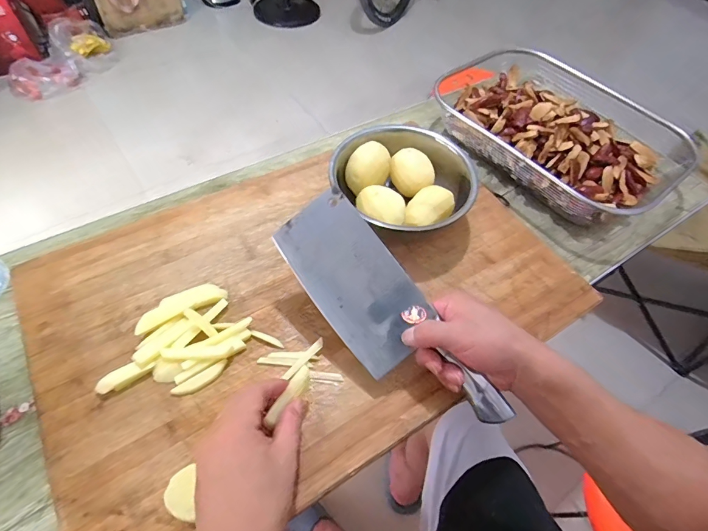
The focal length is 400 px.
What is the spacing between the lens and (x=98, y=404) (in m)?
0.388

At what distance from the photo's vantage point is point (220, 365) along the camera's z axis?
40.9 centimetres

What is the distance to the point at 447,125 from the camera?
0.675 metres

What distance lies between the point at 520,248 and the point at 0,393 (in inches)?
24.09

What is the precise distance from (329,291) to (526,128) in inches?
16.78

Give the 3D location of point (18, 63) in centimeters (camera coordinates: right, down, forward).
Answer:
(-152.4, -91.6, 181.2)

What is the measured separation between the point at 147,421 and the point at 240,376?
0.093 m

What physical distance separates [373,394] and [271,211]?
0.276 meters

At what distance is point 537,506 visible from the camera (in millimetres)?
548

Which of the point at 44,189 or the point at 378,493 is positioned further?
the point at 44,189

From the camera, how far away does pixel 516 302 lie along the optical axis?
47.5cm

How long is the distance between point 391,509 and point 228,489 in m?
0.804

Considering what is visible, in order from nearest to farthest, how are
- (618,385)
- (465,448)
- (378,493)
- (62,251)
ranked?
(62,251) < (465,448) < (378,493) < (618,385)

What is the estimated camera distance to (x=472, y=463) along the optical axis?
1.968ft

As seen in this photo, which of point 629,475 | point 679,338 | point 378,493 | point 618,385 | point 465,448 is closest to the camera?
point 629,475

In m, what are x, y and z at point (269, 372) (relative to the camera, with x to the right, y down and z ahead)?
(-0.087, 0.111, 0.413)

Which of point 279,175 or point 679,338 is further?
point 679,338

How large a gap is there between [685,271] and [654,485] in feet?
3.574

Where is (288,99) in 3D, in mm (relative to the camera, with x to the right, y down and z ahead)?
(-303, -768, 1848)

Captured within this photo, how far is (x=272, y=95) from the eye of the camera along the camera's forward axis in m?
1.828

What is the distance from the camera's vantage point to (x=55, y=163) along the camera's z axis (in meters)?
1.709

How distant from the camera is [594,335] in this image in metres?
1.332

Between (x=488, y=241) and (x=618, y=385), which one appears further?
(x=618, y=385)
